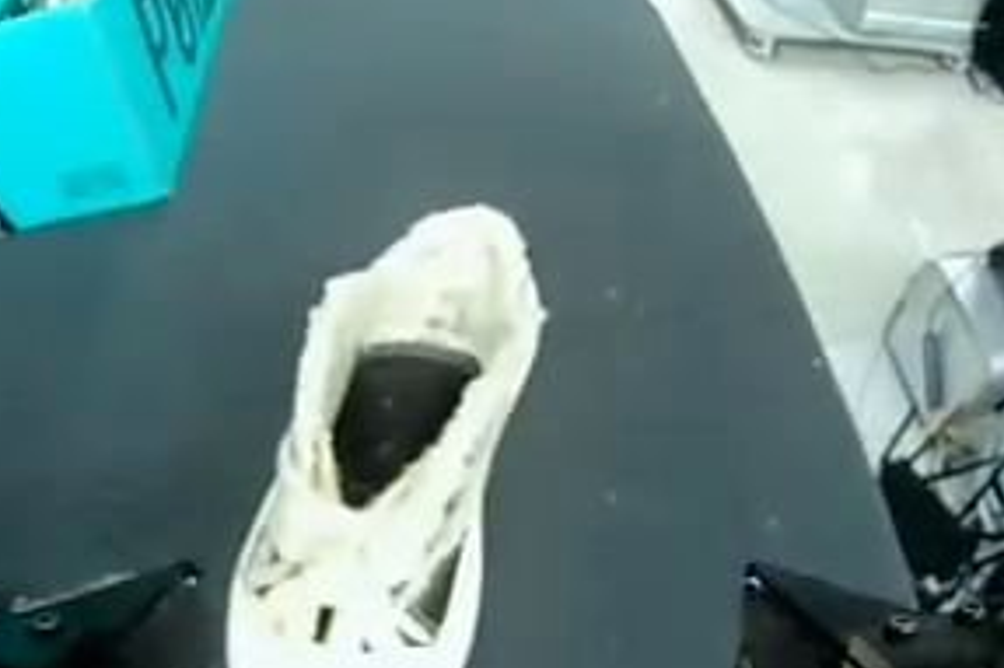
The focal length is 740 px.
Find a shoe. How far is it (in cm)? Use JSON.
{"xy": [358, 578], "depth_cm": 23.9}
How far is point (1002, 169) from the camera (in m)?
1.561
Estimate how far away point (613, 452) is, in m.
0.342
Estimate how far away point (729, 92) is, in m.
1.706
